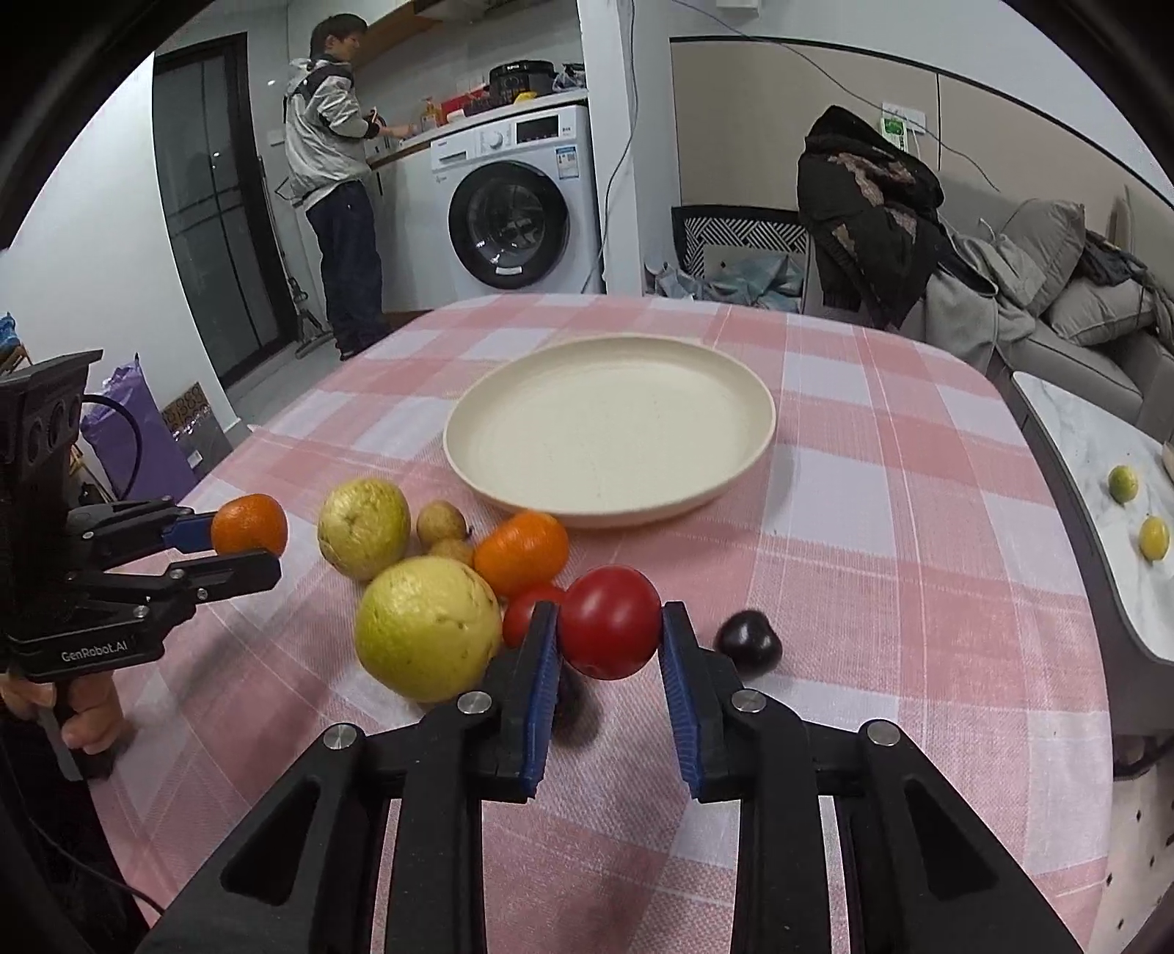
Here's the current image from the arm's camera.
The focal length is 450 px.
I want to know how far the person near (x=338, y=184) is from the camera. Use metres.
around 1.199 m
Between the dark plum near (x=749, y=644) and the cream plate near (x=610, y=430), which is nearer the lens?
the dark plum
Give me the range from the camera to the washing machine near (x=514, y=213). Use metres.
around 1.435 m
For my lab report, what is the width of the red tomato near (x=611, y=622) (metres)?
around 0.024 m
